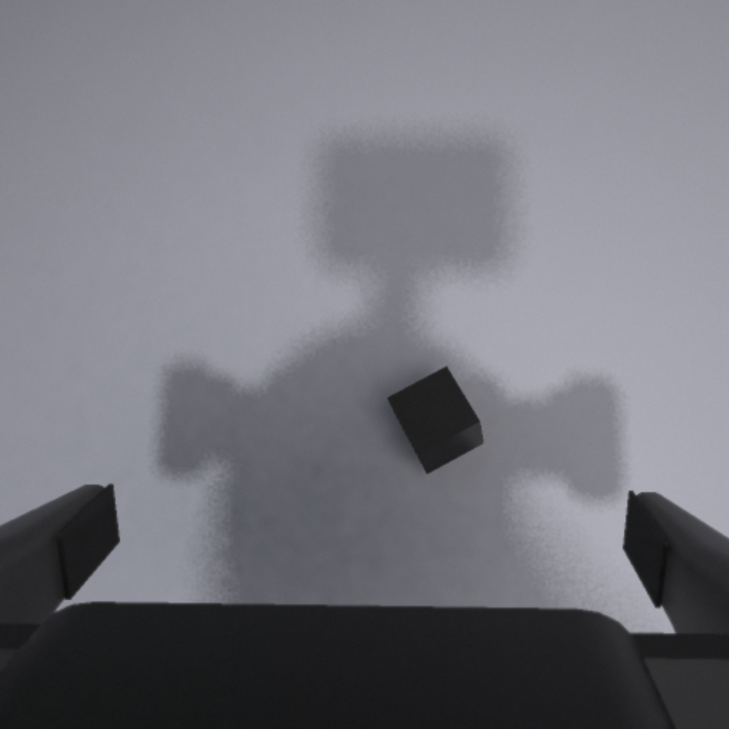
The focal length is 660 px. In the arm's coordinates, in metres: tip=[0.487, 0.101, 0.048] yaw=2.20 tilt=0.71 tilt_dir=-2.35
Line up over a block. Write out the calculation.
Block: pixel (436, 419)
Going straight down, the gripper lands at: (435, 581)
Gap right in the picture ~ 0.004 m
Gap up in the picture ~ 0.053 m
Picture right, in the arm's axes = (cos(yaw), sin(yaw)) = (cos(2.20), sin(2.20)) = (-0.589, 0.808)
Picture up, in the arm's axes = (-sin(yaw), cos(yaw)) = (-0.808, -0.589)
Move = gap right * picture right + gap up * picture up = 0.004 * (-0.589, 0.808) + 0.053 * (-0.808, -0.589) = (-0.045, -0.028) m
Goal = tip + move = (0.487, 0.101) + (-0.045, -0.028) = (0.442, 0.073) m
Length of the move = sqrt((-0.045)**2 + (-0.028)**2) = 0.053 m
Lined up already (within 0.02 m)? 0.053 >= 0.02, so no
